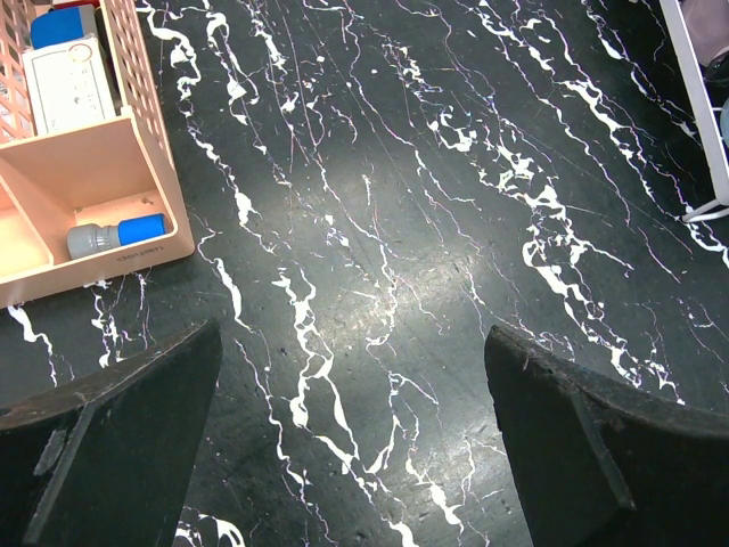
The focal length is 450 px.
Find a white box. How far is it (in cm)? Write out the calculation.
Pixel: (70, 90)
Edges: (28, 93), (108, 77)
Apparent size = √((108 - 28)² + (93 - 77)²) = 82 px
Physical size ≈ 5.7 cm
Depth = focal length × physical size / apparent size = 450 × 5.7 / 82 = 31.3 cm
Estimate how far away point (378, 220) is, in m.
0.36
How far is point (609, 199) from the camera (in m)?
0.37
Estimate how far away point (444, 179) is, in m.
0.37
